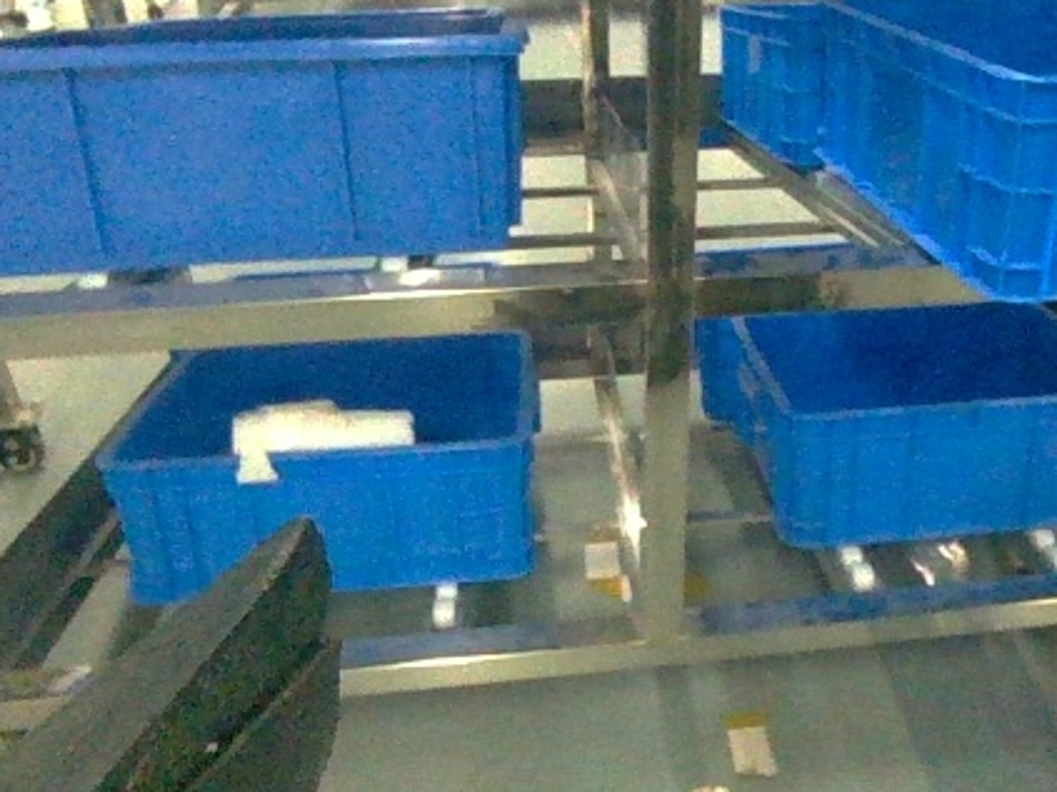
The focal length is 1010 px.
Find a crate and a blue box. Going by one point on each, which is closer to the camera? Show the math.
Crate: pixel (233, 141), depth ≈ 76.8 cm
Blue box: pixel (433, 510), depth ≈ 103.5 cm
Comparison: 76.8 < 103.5
Closer to the camera: crate
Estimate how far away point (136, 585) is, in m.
1.03
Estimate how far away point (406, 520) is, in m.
1.03
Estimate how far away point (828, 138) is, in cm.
103.8
